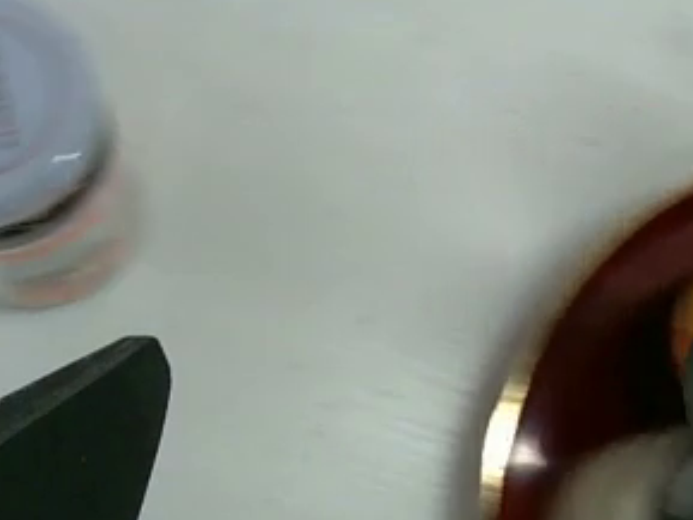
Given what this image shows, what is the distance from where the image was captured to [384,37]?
364 millimetres

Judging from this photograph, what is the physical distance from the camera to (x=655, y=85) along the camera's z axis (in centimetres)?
37.3

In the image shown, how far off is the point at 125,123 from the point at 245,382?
0.103 m

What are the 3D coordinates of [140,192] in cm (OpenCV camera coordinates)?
(-7.1, -2.3, 33.6)

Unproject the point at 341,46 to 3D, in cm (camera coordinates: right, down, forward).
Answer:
(-0.1, -8.2, 36.1)

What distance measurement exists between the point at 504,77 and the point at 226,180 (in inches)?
4.57

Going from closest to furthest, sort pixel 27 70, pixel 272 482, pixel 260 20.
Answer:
pixel 27 70, pixel 272 482, pixel 260 20

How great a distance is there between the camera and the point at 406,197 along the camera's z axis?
0.347 meters

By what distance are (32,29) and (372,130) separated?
0.456ft

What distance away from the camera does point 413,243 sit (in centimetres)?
34.2

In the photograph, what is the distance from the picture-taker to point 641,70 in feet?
1.226

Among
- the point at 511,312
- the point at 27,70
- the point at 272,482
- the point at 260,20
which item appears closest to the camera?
the point at 27,70

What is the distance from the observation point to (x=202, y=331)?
0.324 meters

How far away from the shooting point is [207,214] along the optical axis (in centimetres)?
33.7

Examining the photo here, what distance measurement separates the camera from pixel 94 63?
348 mm

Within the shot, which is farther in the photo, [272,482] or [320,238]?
[320,238]

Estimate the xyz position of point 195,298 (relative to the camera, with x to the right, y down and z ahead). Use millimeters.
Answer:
(-51, 13, 328)

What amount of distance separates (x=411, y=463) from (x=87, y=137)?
0.152m

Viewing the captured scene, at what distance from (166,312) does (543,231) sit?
140 mm

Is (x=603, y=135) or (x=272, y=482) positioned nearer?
(x=272, y=482)

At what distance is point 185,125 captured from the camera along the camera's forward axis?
1.131 ft

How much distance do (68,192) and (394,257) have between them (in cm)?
12.7

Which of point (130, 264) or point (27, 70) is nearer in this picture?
point (27, 70)
